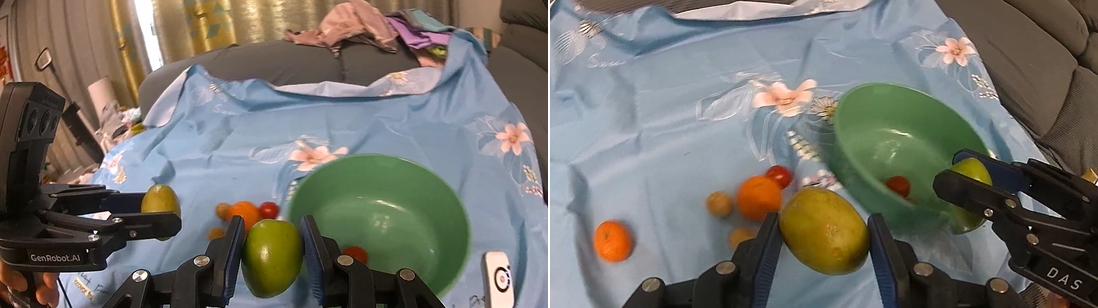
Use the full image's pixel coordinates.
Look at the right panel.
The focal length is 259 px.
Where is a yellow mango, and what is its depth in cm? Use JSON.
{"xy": [824, 236], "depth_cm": 9.9}
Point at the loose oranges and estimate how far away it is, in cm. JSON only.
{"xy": [759, 195], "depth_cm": 23.4}
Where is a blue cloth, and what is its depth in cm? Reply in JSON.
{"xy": [659, 115], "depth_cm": 27.8}
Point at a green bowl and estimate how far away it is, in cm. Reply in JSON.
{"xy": [860, 115], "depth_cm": 33.7}
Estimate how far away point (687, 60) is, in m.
0.41
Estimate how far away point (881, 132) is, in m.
0.37
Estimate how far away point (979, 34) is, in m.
0.64
